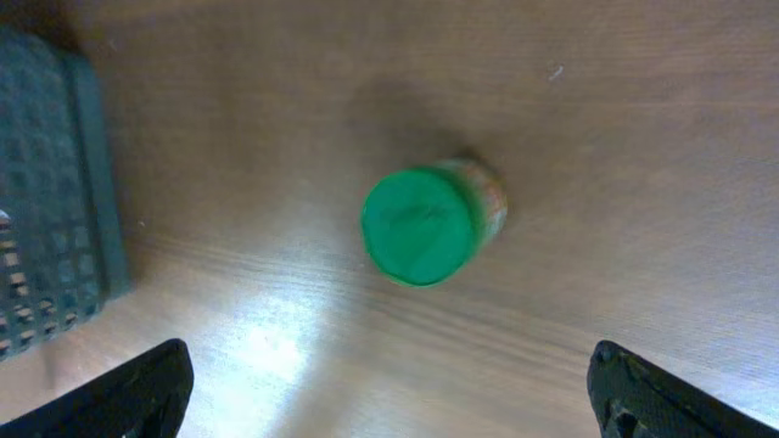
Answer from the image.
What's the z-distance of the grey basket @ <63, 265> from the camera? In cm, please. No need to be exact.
The camera is 47 centimeters from the grey basket @ <63, 265>.
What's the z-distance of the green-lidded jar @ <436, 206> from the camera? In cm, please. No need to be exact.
The camera is 21 centimeters from the green-lidded jar @ <436, 206>.
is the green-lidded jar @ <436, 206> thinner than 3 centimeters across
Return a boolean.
False
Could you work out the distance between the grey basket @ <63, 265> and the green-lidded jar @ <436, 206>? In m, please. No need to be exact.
Estimated: 0.49 meters.
